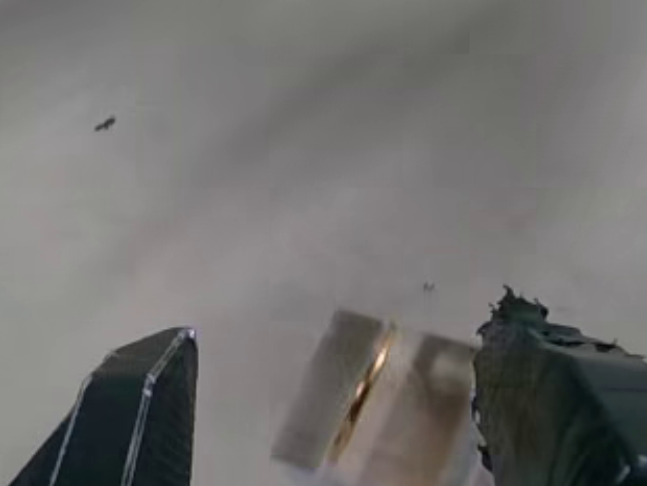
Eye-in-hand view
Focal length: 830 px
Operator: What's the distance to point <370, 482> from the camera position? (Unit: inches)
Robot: Somewhere near 5.1 in.
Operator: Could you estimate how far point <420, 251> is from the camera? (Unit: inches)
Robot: That's 6.1 in.
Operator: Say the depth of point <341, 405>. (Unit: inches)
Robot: 5.5 in.
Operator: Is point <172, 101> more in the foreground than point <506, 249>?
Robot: no
